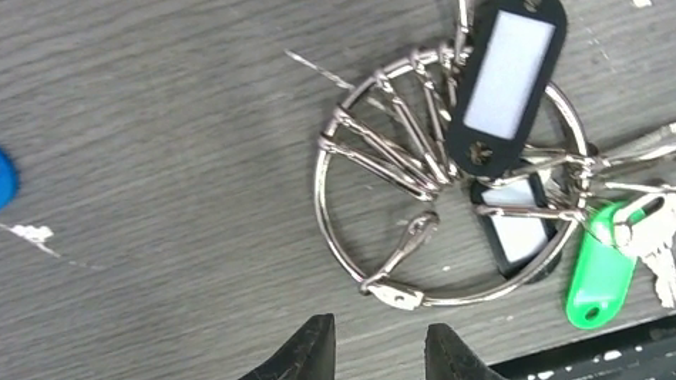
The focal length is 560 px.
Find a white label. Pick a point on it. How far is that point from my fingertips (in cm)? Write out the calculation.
Where the fingertips would meet: pixel (377, 330), depth ≈ 14.9 cm
White label: pixel (520, 40), depth ≈ 14.0 cm
Ahead = object depth - fingertip depth = 14.0 - 14.9 = -0.9 cm
Right of the fingertips ≈ 3.6 cm
Down from the fingertips ≈ -7.4 cm
Distance = √(ahead² + right² + down²) = √((-0.9)² + 3.6² + (-7.4)²) = 8.3 cm
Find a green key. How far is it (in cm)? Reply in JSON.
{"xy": [602, 275], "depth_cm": 18.9}
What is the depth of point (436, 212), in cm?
17.2
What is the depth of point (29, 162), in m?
0.158
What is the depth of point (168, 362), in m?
0.198
